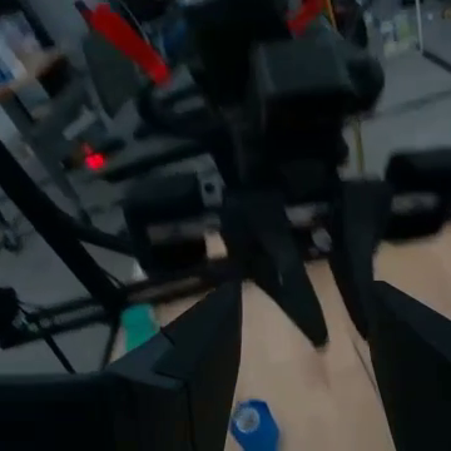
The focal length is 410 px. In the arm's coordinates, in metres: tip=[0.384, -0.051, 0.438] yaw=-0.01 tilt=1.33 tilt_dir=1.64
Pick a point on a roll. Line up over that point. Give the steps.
Roll: at (253, 427)
Going straight down, the gripper lands: below the picture
Error right in the picture ~ -0.138 m
Error up in the picture ~ 0.184 m
Picture right, in the arm's axes = (cos(yaw), sin(yaw)) = (cos(-0.01), sin(-0.01)) = (1.000, -0.010)
Picture up, in the arm's axes = (-sin(yaw), cos(yaw)) = (0.010, 1.000)
Move = error right * picture right + error up * picture up = -0.138 * (1.000, -0.010) + 0.184 * (0.010, 1.000) = (-0.136, 0.185) m
Target = tip + move = (0.384, -0.051) + (-0.136, 0.185) = (0.248, 0.134) m
Length of the move = sqrt((-0.136)**2 + 0.185**2) = 0.230 m
Lined up to begin with (within 0.02 m)? 0.230 >= 0.02, so no
